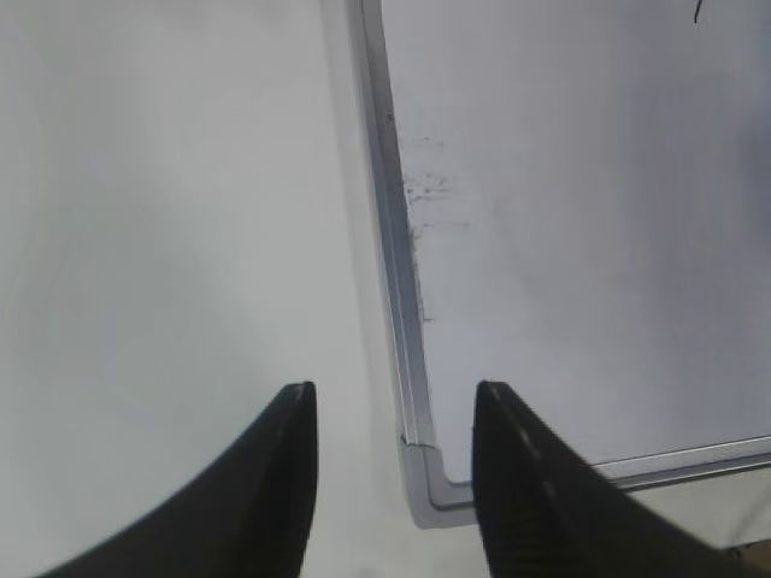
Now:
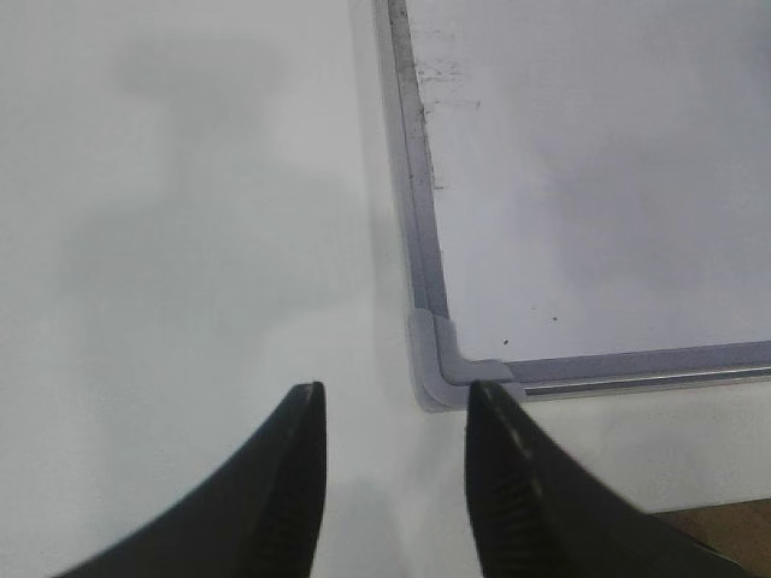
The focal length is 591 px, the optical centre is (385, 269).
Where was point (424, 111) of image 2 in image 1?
[413, 236]
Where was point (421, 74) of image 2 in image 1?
[409, 192]
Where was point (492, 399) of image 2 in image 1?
on the gripper
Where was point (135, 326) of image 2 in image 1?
[160, 464]
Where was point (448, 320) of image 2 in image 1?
[435, 448]
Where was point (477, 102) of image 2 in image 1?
[465, 224]
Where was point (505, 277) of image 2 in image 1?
hidden
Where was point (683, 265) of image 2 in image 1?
[640, 382]
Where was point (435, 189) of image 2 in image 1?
[425, 322]
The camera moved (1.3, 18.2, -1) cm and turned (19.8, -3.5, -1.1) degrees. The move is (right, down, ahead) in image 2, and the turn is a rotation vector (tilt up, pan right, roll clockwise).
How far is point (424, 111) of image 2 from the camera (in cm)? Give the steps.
Match in image 1: (413, 236)
Lens distortion: small
Corrected for the turn = (413, 236) rotated by (-19.8, 3.5, 1.1) degrees = (450, 447)
Parallax in y = 447 - 111 = 336 px
Pixels from centre = 447 - 269 = 178 px
Depth = (focal length * move down - pixels from centre * move ahead) / parallax = (591 * 18.2 - 178 * (-1)) / 336 = (10756.2 - (-178)) / 336 = 10934.2 / 336 = 32.5 cm
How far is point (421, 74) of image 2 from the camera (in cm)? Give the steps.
Match in image 1: (409, 192)
Lens distortion: small
Corrected for the turn = (409, 192) rotated by (-19.8, 3.5, 1.1) degrees = (446, 400)
Parallax in y = 400 - 74 = 326 px
Pixels from centre = 400 - 269 = 131 px
Depth = (focal length * move down - pixels from centre * move ahead) / parallax = (591 * 18.2 - 131 * (-1)) / 326 = (10756.2 - (-131)) / 326 = 10887.2 / 326 = 33.4 cm
